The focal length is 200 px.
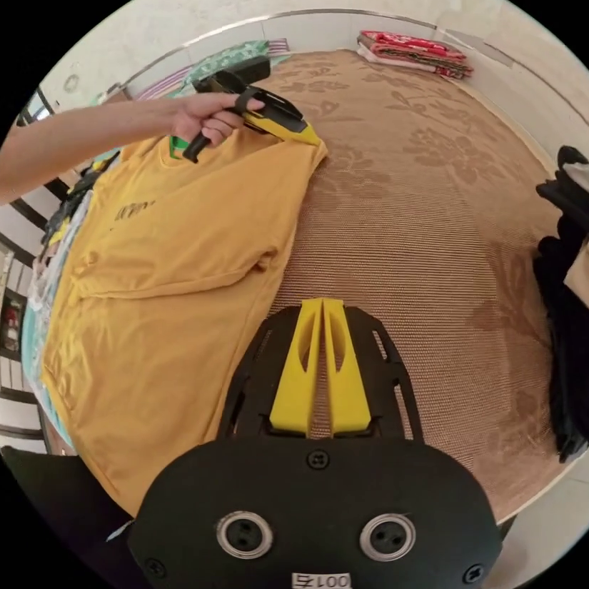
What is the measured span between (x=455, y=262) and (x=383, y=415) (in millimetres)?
190

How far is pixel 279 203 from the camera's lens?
20.7 cm

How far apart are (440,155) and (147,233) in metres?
0.46

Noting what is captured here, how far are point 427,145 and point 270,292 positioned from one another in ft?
1.12

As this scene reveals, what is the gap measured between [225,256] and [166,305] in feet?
0.28

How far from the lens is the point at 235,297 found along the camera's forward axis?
0.19 m

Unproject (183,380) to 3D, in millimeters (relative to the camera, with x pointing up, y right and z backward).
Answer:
(-81, -109, -169)

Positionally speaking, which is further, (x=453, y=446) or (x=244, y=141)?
(x=244, y=141)

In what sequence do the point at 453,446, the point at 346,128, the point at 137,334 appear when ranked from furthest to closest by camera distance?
1. the point at 346,128
2. the point at 137,334
3. the point at 453,446

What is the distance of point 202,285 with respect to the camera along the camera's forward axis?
193 mm

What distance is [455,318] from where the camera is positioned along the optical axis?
0.15 m

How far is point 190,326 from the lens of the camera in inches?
7.32

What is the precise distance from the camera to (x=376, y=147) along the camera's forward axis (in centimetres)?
23.9

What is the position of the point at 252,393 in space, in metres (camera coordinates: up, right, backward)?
(-0.036, -0.016, -0.068)

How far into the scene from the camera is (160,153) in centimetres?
33.7

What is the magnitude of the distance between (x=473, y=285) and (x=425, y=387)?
11.6cm

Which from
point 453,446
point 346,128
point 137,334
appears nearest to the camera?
point 453,446

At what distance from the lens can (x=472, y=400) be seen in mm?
119

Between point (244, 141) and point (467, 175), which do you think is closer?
point (467, 175)

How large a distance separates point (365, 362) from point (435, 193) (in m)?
0.25

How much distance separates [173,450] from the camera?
0.464 feet

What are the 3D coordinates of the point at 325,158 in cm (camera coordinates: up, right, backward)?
(19.1, 4.0, -24.4)

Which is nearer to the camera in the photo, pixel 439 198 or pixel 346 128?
pixel 439 198
